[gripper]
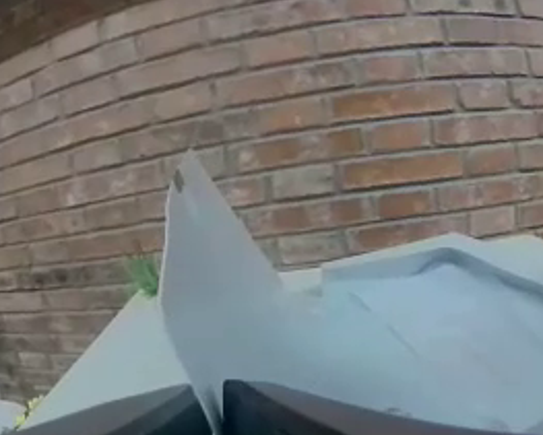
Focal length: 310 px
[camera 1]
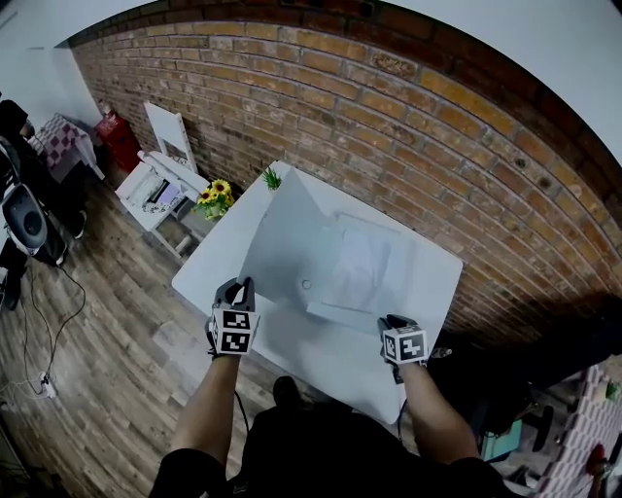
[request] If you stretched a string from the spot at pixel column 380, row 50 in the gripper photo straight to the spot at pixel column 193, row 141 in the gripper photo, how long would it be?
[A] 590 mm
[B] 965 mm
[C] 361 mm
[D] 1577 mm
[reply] [C]
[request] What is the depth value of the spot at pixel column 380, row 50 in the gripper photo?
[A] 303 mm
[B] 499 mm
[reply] [B]
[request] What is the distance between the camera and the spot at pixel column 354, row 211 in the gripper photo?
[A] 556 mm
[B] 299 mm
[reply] [A]
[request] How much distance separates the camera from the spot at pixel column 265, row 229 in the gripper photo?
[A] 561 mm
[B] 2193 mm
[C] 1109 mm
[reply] [A]
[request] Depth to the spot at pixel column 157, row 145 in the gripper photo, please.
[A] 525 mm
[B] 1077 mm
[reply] [A]
